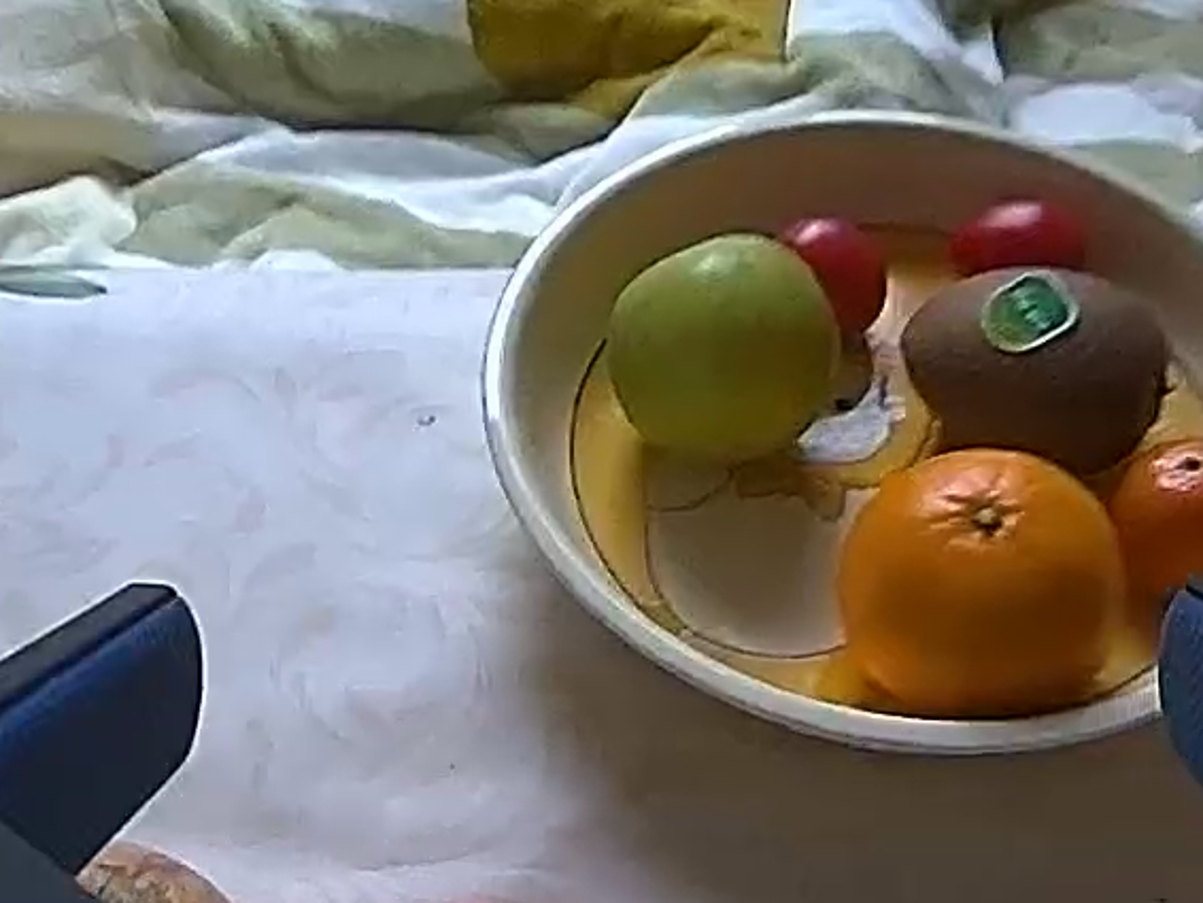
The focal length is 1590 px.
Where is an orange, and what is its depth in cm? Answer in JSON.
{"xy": [976, 564], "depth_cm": 29.3}
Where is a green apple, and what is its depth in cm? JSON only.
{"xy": [717, 345], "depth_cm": 34.4}
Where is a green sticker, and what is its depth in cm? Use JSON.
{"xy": [1023, 304], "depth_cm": 35.2}
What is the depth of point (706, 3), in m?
0.82
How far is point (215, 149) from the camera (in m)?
0.75
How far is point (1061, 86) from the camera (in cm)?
84.9
